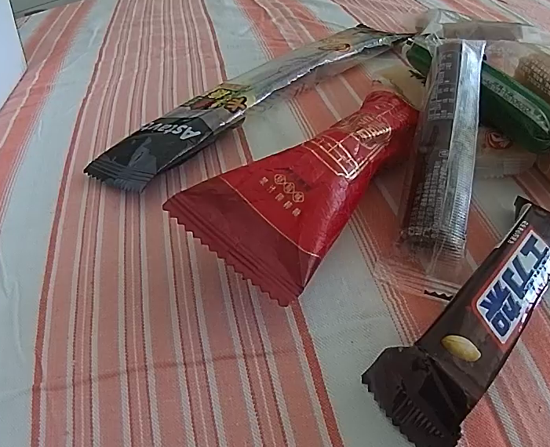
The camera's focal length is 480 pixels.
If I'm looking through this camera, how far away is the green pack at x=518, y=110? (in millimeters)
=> The green pack at x=518, y=110 appears at a camera distance of 173 mm.
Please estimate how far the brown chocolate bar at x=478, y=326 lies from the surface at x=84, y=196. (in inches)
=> The estimated distance from the surface at x=84, y=196 to the brown chocolate bar at x=478, y=326 is 6 in.
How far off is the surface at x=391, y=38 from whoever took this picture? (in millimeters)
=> Looking through the camera, the surface at x=391, y=38 is about 287 mm away.
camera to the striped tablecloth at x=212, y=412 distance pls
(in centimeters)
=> From the lens, the striped tablecloth at x=212, y=412 is about 12 cm away.
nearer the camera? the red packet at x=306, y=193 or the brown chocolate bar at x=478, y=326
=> Of the red packet at x=306, y=193 and the brown chocolate bar at x=478, y=326, the camera is closer to the brown chocolate bar.
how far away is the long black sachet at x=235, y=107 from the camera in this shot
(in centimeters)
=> Measured from the camera, the long black sachet at x=235, y=107 is 21 cm away.
